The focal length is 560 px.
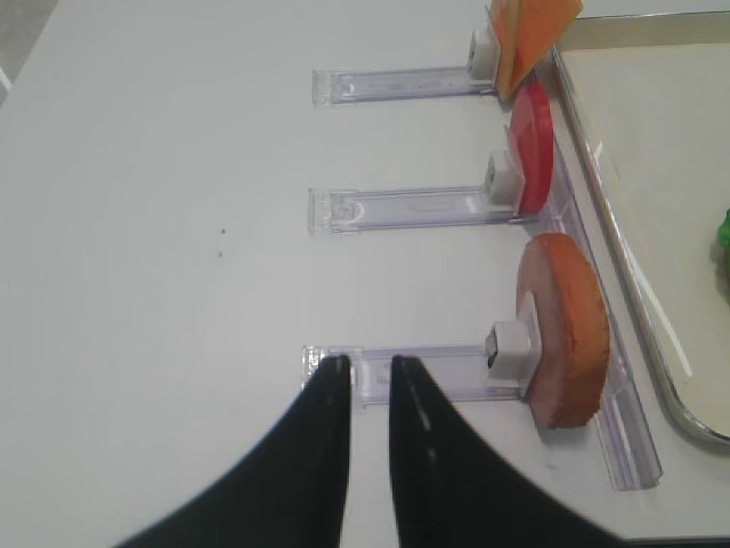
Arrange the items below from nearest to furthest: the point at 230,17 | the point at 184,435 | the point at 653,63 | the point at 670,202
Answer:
the point at 184,435
the point at 670,202
the point at 653,63
the point at 230,17

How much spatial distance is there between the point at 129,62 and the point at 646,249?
0.406 meters

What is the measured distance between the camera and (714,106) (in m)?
0.375

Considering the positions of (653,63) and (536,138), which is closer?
(536,138)

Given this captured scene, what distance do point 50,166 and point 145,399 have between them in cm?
19.9

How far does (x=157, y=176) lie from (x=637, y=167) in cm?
31.5

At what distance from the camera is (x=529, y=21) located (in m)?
0.351

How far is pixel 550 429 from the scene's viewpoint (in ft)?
0.903

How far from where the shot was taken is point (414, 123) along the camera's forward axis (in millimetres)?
395

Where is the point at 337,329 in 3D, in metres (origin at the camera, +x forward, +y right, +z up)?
(0.314, -0.016, -0.046)

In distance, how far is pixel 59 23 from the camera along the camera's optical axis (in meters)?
0.494

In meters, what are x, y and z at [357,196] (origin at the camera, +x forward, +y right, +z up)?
(0.362, -0.006, 0.033)

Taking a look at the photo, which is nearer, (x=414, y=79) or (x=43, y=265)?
(x=43, y=265)

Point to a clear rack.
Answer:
[462, 373]

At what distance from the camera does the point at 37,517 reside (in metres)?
0.279

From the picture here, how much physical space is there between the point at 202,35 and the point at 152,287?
0.787 ft

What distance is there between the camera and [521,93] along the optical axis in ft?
1.054

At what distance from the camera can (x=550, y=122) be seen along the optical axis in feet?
0.963
